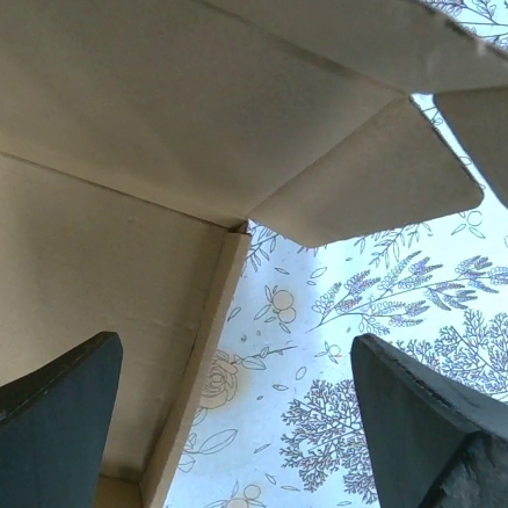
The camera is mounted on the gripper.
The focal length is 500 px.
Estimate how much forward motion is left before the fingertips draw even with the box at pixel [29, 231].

About 7.8 cm along the axis.

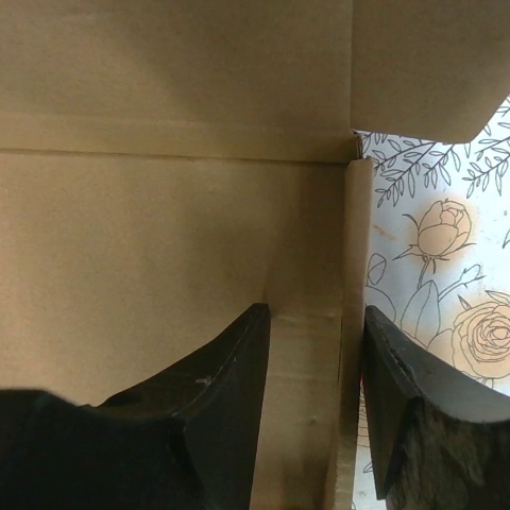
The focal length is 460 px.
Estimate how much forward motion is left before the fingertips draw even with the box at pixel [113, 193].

About 3.4 cm along the axis.

